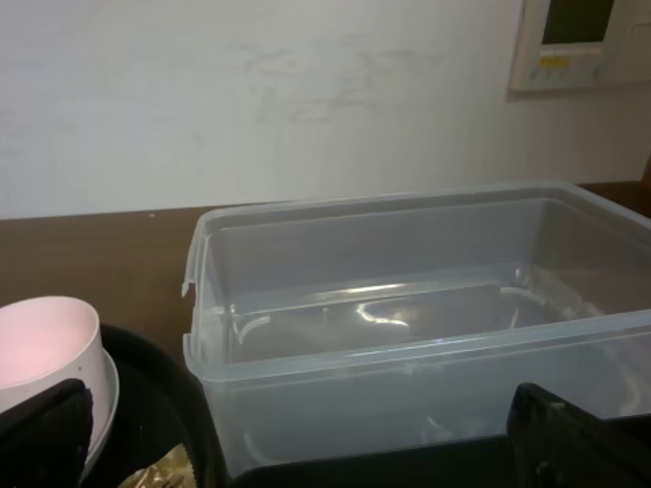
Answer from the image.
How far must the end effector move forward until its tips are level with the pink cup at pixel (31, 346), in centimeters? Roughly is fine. 14
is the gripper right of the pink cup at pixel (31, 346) yes
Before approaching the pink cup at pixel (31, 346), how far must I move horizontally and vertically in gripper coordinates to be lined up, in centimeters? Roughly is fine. left 16 and down 10
